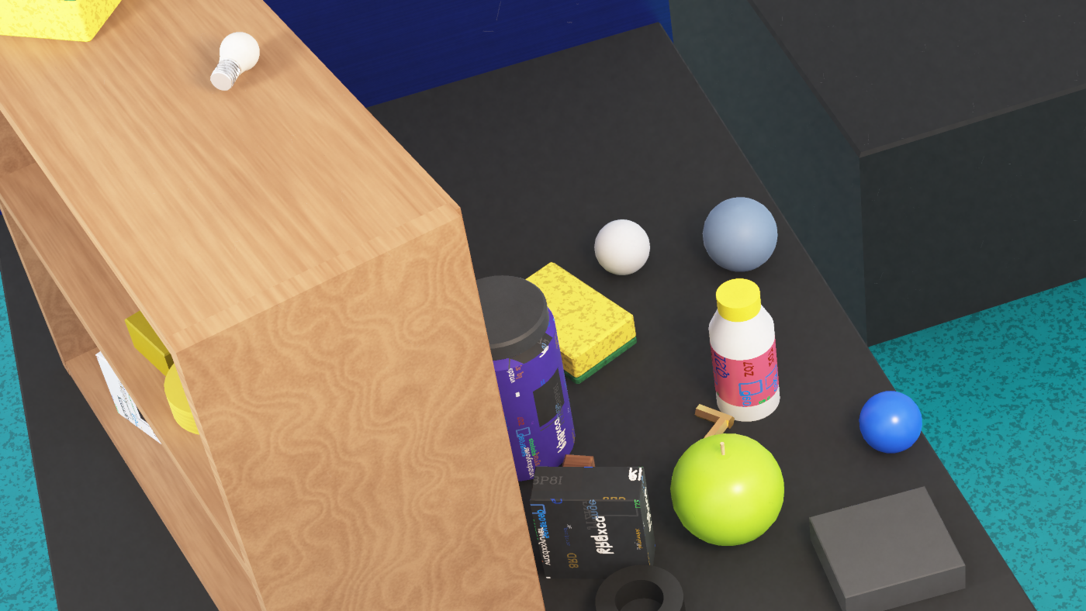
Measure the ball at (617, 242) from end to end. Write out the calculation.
Physical size ≈ 4.1 cm
Edge pixels: (602, 227), (641, 266)
Apparent size = sqrt((641 - 602)^2 + (266 - 227)^2) = 55 px
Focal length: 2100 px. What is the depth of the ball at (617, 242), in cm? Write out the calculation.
Distance from the camera = focal length * physical size / apparent size = 2100 * 4.1 / 55 = 156.5 cm
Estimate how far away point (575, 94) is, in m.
1.804
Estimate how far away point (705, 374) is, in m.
1.533
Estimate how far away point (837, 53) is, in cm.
249.7
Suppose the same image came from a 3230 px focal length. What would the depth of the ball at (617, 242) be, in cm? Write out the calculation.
Distance from the camera = focal length * physical size / apparent size = 3230 * 4.1 / 55 = 240.8 cm
